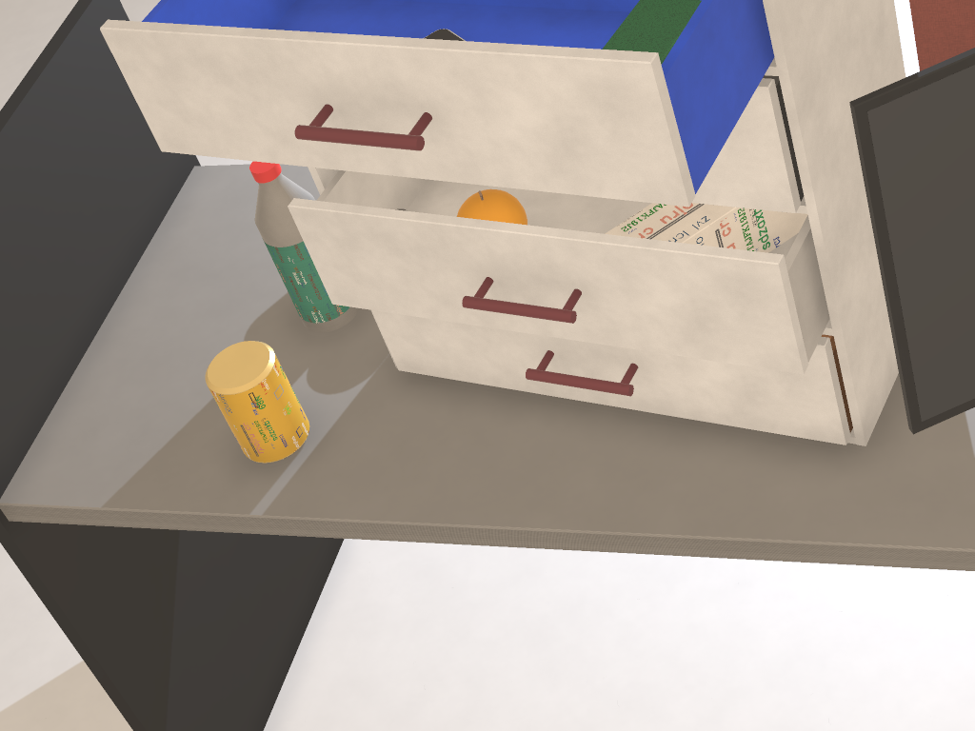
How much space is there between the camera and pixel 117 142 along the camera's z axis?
2165mm

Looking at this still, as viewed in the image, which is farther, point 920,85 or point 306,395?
point 306,395

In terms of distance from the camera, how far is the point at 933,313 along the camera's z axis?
1505 mm

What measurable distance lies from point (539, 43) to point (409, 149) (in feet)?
0.704

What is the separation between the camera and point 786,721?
2.274 m

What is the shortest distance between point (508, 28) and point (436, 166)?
0.194 meters

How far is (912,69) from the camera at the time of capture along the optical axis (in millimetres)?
3111

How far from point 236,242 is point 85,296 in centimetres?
18.9

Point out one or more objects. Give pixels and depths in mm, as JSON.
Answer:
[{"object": "bottle", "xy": [293, 250], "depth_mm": 1937}]

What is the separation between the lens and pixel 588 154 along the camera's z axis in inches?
52.19

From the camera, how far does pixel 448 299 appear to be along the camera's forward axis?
171.3cm

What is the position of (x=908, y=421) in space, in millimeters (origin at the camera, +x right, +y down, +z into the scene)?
(359, 47, 1583)

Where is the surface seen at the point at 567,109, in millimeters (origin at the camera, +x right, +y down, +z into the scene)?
(56, -179, 1302)

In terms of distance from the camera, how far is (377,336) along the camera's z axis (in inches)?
78.30

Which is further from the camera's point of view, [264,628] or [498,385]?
[264,628]

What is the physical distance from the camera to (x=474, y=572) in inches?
101.88

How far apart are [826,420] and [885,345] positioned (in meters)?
0.095

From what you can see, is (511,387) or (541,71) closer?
(541,71)
